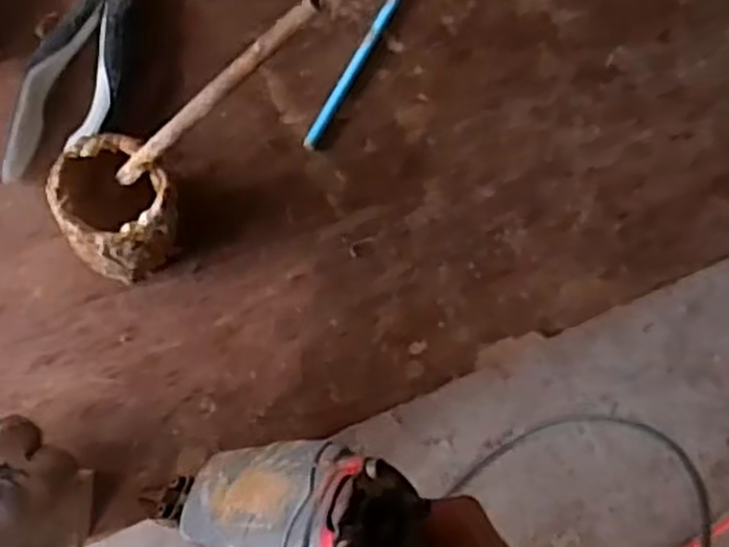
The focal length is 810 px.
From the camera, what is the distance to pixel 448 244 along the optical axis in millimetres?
571

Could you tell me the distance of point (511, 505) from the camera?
1461mm

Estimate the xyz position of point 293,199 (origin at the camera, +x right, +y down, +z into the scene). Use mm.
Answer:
(-50, -48, 558)

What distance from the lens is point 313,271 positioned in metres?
0.549

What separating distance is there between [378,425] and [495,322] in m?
0.909

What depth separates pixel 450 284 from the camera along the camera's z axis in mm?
567

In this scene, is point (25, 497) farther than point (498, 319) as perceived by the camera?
No

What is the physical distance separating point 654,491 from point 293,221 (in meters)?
1.169

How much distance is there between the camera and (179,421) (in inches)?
20.14

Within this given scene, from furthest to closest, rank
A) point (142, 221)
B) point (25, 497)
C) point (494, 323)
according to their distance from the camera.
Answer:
point (494, 323) → point (142, 221) → point (25, 497)

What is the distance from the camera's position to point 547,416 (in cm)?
146.4

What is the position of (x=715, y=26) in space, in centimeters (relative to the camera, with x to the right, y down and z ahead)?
(26.1, -18.1, 65.6)

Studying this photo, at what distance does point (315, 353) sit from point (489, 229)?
149 millimetres

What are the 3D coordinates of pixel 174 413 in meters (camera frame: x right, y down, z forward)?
(-0.124, 0.091, 0.512)

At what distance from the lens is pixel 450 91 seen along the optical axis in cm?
60.3

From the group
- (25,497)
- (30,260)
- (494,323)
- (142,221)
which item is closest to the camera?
(25,497)

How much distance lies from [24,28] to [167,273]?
187 millimetres

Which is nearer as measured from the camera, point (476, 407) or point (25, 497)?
point (25, 497)

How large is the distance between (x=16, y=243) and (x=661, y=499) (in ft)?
4.243

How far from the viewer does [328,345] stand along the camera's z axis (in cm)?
54.6

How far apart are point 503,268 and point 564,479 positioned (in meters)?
1.042

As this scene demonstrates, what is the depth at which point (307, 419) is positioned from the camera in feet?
1.761

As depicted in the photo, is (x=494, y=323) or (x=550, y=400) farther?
(x=550, y=400)
